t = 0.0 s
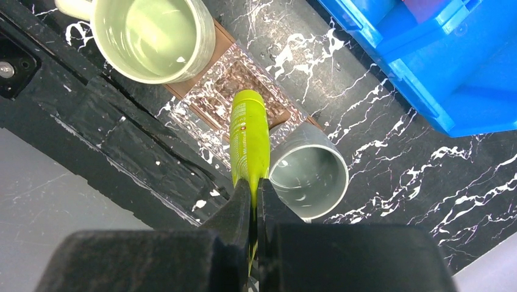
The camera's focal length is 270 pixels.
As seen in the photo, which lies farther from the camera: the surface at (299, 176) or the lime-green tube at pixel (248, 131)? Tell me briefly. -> The surface at (299, 176), it's more distant.
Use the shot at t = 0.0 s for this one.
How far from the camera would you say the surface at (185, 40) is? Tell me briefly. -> Close to 29.7 cm.
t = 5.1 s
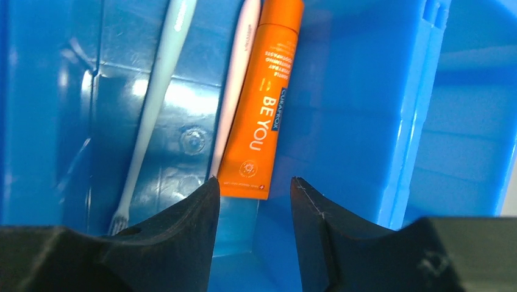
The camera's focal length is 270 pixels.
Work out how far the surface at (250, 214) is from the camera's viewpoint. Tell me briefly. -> The depth is 22.6 cm.
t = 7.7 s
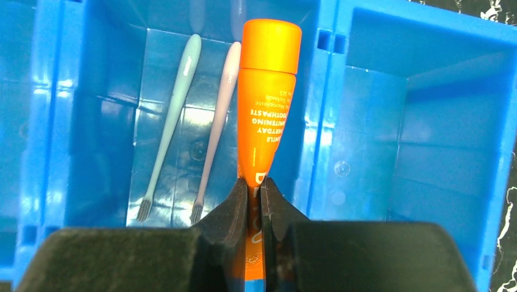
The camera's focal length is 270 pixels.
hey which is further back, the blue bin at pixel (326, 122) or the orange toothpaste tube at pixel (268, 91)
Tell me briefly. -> The blue bin sits farther back.
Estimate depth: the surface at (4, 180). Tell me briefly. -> 23.6 cm or so.
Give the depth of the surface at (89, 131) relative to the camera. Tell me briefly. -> Around 16.4 cm.
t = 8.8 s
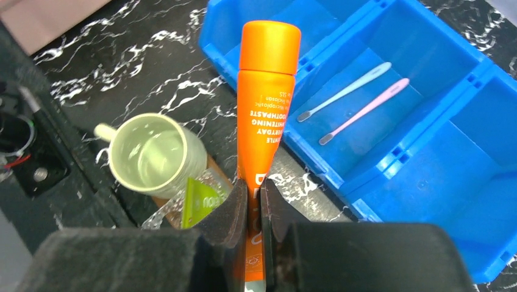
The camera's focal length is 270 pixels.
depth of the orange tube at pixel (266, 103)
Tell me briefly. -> Approximately 12.0 cm.
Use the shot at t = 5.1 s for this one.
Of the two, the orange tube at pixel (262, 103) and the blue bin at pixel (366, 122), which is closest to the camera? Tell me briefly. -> The blue bin is in front.
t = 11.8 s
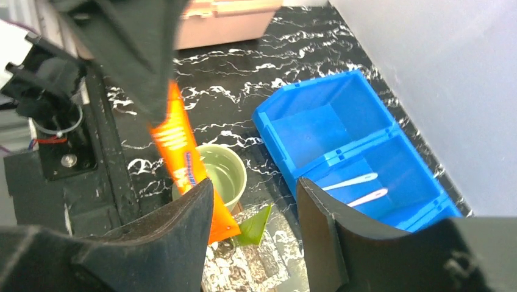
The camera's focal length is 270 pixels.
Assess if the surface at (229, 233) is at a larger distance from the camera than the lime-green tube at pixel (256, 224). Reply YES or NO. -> NO
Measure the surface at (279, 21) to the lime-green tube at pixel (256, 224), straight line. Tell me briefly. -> They're about 61.1 cm apart.
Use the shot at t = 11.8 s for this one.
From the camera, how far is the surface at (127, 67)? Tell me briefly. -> That's 16.1 cm.
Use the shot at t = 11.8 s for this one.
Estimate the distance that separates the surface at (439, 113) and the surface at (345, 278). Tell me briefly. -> About 74.7 cm apart.
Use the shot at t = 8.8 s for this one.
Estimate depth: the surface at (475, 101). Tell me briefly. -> I'd say 36.0 cm.
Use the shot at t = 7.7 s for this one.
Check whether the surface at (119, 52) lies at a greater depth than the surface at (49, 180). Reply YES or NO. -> YES
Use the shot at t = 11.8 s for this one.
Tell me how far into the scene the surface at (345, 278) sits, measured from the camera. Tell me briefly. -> About 7.2 cm.
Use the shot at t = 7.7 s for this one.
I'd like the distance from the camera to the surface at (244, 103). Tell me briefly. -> I'd estimate 12.6 cm.
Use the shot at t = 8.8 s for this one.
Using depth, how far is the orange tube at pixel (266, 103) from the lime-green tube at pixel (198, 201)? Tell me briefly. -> 15.1 cm or so.
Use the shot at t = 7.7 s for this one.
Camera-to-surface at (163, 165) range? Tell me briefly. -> The camera is 25.7 cm from the surface at (163, 165).
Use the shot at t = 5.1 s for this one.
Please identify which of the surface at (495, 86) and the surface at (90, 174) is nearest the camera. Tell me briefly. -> The surface at (90, 174), I think.
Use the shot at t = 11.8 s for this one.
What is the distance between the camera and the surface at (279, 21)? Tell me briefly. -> Looks like 72.5 cm.
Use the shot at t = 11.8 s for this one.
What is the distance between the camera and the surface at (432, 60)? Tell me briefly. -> 65.0 cm, roughly.
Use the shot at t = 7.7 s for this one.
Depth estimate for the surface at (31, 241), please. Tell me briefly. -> About 14.4 cm.
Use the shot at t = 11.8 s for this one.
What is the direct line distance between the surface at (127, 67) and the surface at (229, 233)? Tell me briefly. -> Close to 15.0 cm.
